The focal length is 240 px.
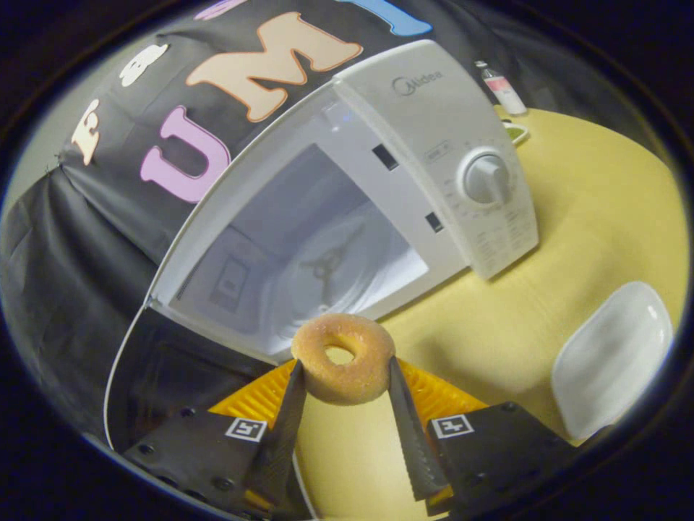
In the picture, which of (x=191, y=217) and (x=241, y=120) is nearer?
(x=191, y=217)

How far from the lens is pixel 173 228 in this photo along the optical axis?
55.4 cm

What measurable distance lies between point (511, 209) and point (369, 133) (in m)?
0.131

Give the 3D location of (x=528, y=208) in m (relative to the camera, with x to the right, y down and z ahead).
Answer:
(0.158, -0.052, 0.151)

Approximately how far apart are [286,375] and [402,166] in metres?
0.175

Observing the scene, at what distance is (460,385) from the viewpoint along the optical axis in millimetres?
170

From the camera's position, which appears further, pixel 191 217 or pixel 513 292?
pixel 513 292

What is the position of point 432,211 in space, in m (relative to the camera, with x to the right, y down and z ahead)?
(0.073, -0.048, 0.185)

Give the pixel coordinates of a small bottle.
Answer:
[501,87]

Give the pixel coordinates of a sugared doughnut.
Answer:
(344, 358)

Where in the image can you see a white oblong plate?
(611, 358)

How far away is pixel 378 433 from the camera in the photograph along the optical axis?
18.3cm

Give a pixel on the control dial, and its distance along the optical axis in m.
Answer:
(486, 177), 0.127 m

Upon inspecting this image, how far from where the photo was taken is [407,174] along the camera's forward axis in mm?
162

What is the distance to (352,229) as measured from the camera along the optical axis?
38.1cm

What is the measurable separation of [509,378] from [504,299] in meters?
0.092

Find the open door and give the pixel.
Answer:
(170, 376)

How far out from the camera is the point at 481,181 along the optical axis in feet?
0.427

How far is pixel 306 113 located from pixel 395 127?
0.062 metres

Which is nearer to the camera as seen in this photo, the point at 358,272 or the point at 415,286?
the point at 415,286

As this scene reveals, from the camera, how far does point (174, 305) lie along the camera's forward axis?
0.237 metres

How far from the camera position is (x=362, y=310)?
0.268 m
